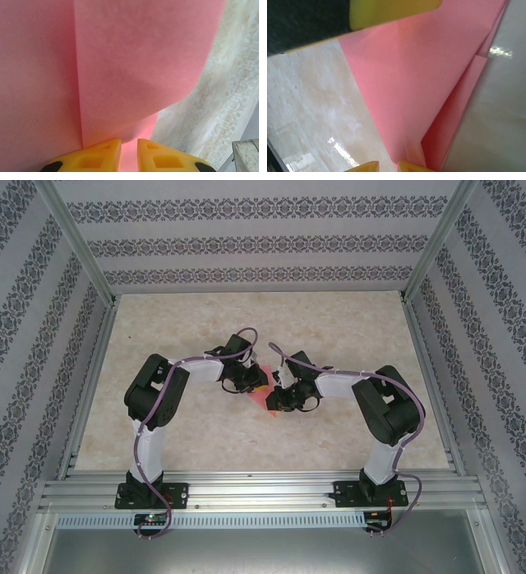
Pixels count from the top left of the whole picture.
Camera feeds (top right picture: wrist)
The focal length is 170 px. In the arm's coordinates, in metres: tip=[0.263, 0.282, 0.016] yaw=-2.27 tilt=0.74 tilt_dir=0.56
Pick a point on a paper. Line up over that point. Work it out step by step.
Paper: pixel (422, 77)
Where the gripper would land: (398, 162)
Gap right in the picture ≈ 0.015 m
Gap up in the picture ≈ 0.051 m
Picture right, in the arm's axes = (cos(yaw), sin(yaw)) = (cos(-2.27), sin(-2.27)) = (-0.644, -0.765)
Picture up, in the arm's axes = (-sin(yaw), cos(yaw)) = (0.765, -0.644)
Move = gap right × picture right + gap up × picture up = 0.015 × (-0.644, -0.765) + 0.051 × (0.765, -0.644) = (0.029, -0.044) m
New position = tip + move = (0.263, 0.282) + (0.029, -0.044) = (0.292, 0.238) m
Length of the move = √(0.029² + (-0.044)²) = 0.053 m
Lined up to begin with (within 0.02 m)? 0.053 ≥ 0.02, so no
